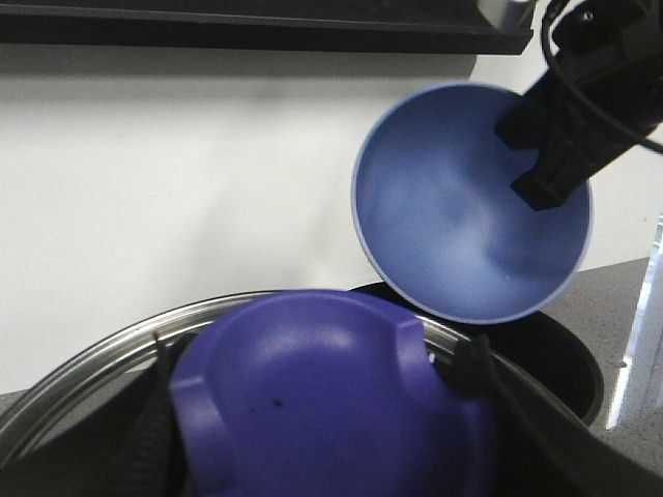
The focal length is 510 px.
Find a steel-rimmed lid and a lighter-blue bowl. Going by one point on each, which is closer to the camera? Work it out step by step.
Steel-rimmed lid: pixel (82, 357), depth ≈ 17.7 cm
Lighter-blue bowl: pixel (457, 207), depth ≈ 35.3 cm
Depths: 17.7 < 35.3
Closer to the camera: steel-rimmed lid
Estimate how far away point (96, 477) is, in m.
0.062
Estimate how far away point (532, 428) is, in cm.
7.6
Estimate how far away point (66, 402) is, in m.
0.168
